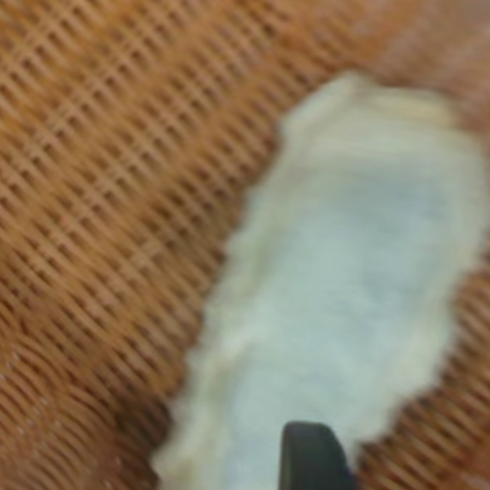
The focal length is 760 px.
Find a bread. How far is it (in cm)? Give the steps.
Position in the image: (346, 283)
Opposite edges: (209, 298), (439, 378)
Size in pixels = √((439 - 209)² + (378 - 298)²) = 244 px
Actual size ≈ 6.4 cm
Distance = focal length · actual size / size in pixels = 760 · 6.4 / 244 = 19.9 cm
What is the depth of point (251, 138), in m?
0.24
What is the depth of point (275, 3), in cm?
23.5
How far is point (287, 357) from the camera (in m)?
0.20
